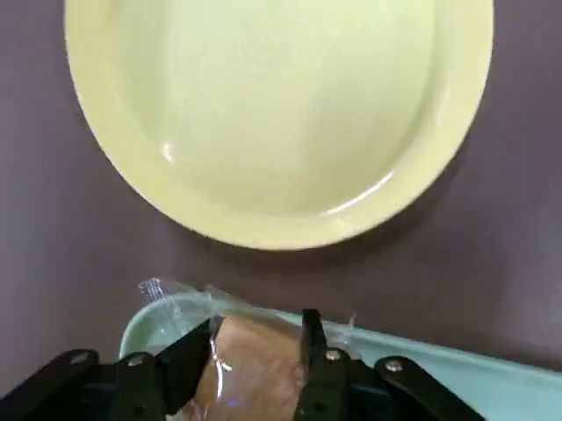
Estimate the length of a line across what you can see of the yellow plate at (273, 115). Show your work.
Physical span: about 17.4 cm
Edges: (89, 125), (470, 125)
Span in pixels = 470 - 89 = 381 px
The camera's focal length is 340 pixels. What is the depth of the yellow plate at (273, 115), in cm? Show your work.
Depth = focal length * physical span / span in pixels = 340 * 17.4 / 381 = 15.5 cm
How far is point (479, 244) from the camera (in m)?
0.182
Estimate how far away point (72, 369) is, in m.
0.094
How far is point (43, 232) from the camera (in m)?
0.180
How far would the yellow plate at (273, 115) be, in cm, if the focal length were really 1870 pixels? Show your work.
Depth = focal length * physical span / span in pixels = 1870 * 17.4 / 381 = 85.4 cm
